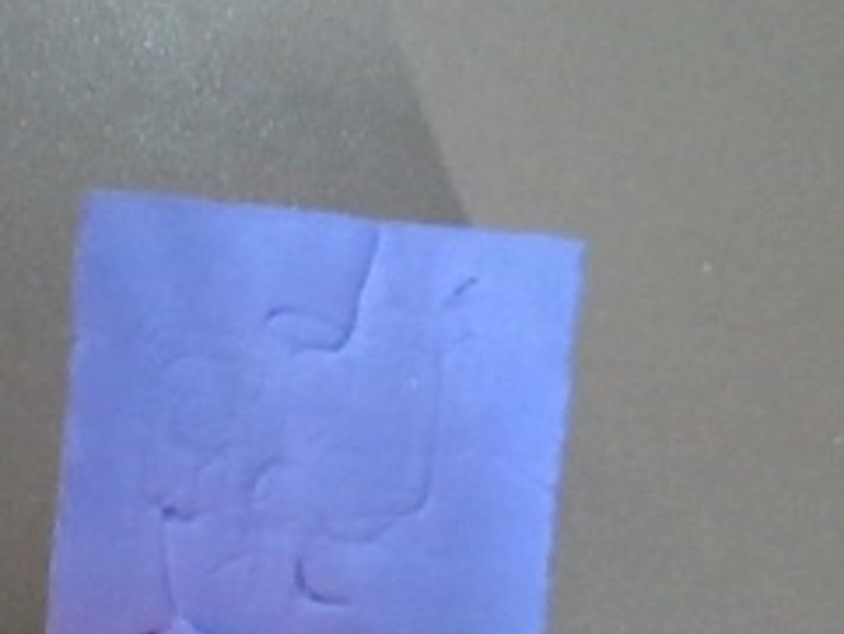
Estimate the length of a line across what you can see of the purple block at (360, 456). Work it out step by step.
True span ≈ 6.2 cm
Edges: (64, 425), (562, 477)
Span in the image = √((562 − 64)² + (477 − 425)²) = 501 px
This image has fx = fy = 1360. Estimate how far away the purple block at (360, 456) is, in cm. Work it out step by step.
Distance from the camera = focal length × true span / span in the image = 1360 × 6.2 / 501 = 16.8 cm
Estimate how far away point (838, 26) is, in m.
0.220
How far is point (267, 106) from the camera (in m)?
0.221
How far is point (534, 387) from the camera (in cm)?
16.7
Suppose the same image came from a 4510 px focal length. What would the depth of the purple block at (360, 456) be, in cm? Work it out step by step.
Distance from the camera = focal length × true span / span in the image = 4510 × 6.2 / 501 = 55.8 cm
